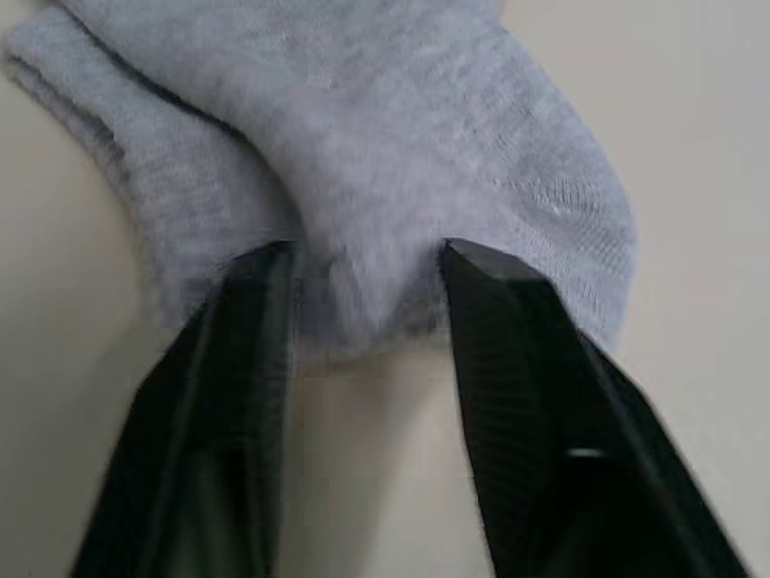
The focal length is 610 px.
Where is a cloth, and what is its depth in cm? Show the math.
Position in the image: (278, 62)
Edges: (61, 117), (578, 117)
Span in pixels = 578 − 61 = 517 px
Real span ≈ 10.9 cm
Distance = focal length × real span ÷ span in pixels = 610 × 10.9 ÷ 517 = 12.9 cm
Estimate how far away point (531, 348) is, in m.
0.066
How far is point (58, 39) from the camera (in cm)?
12.9
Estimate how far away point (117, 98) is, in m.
0.119
